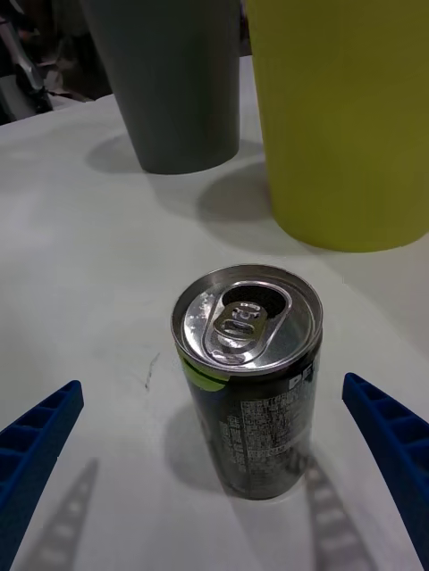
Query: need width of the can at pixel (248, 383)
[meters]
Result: 0.047 m
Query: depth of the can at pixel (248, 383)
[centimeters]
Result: 10.7 cm
